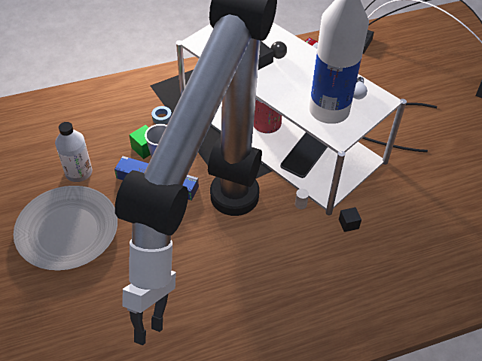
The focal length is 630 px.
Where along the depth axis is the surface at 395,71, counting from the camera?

It's 5.7 ft away.

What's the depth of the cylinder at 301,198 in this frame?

Close to 4.6 ft.

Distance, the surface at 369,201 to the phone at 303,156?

Roughly 0.6 ft in a straight line.

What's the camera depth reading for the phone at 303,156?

Looks like 5.0 ft.

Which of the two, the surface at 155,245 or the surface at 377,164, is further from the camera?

The surface at 377,164 lies farther out.

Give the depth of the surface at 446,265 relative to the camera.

Its depth is about 4.4 ft.

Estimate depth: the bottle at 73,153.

4.6 ft, roughly.

